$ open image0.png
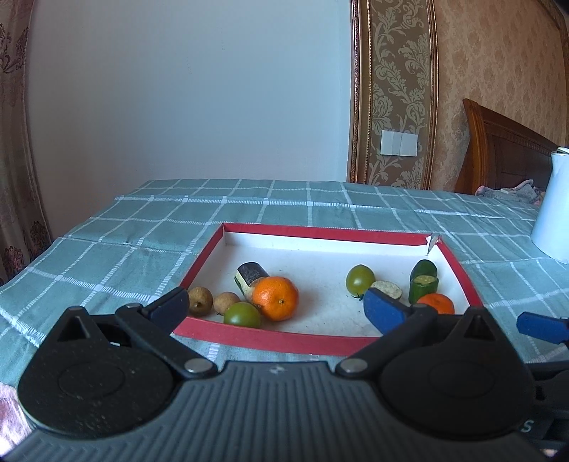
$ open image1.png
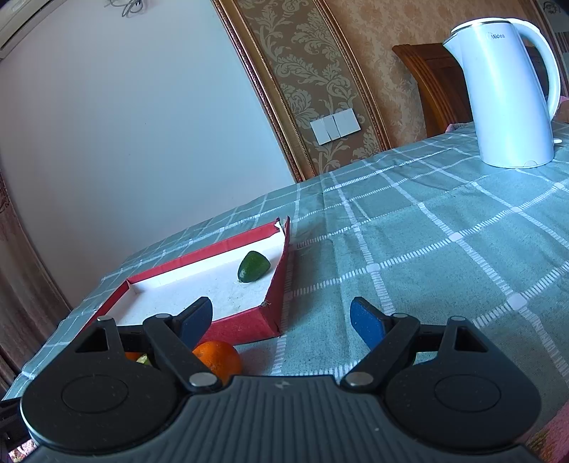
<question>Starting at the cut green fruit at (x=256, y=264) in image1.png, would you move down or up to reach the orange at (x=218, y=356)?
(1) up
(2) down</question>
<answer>2</answer>
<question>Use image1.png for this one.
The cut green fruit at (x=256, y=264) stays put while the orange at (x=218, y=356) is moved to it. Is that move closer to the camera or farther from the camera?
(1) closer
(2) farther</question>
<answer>2</answer>
